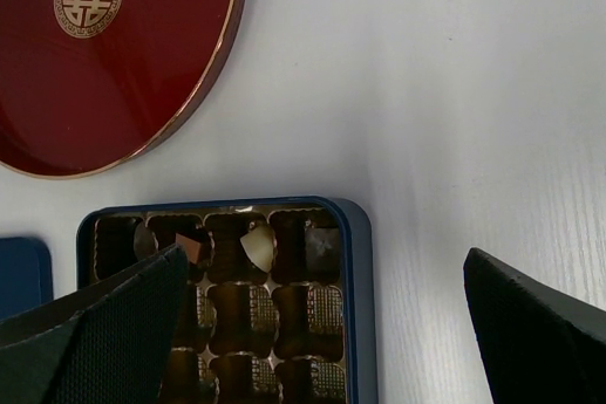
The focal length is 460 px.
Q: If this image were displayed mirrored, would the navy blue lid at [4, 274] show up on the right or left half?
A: right
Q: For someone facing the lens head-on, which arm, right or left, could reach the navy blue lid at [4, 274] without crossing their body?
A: right
